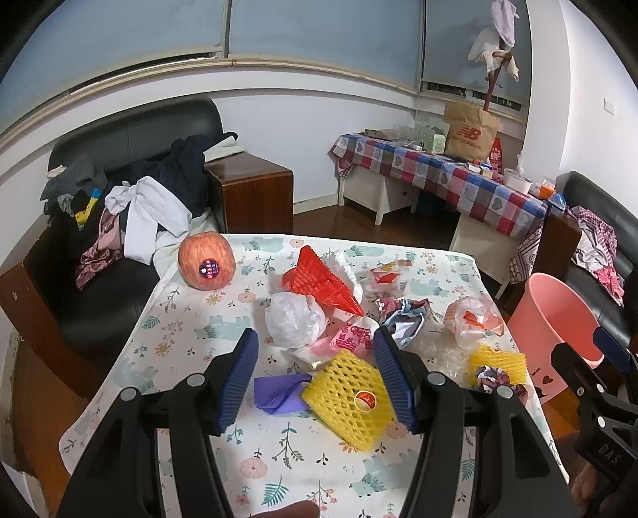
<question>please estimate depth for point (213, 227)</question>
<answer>26.0 inches.</answer>
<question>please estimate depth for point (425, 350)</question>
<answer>9.1 inches.</answer>
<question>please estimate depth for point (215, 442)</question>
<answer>6.5 inches.</answer>
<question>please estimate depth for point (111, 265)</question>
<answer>20.2 inches.</answer>
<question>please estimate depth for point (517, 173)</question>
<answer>34.5 inches.</answer>
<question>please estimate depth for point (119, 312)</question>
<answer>17.5 inches.</answer>
